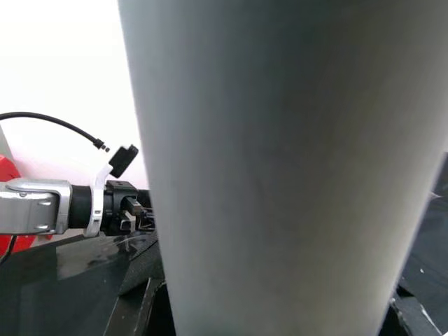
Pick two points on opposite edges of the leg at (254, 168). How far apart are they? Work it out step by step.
Actual size ≈ 5.5 cm
Opposite edges: (146, 168), (440, 168)
Size in pixels = 440 - 146 = 294 px
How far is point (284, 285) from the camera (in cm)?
5.4
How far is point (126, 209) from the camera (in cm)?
30.7
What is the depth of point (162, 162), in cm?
5.4
